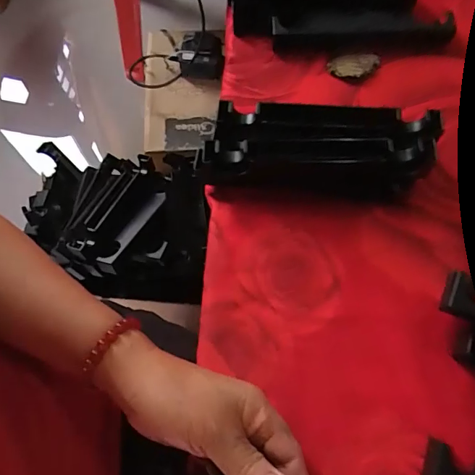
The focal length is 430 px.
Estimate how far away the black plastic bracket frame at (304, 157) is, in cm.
38.6
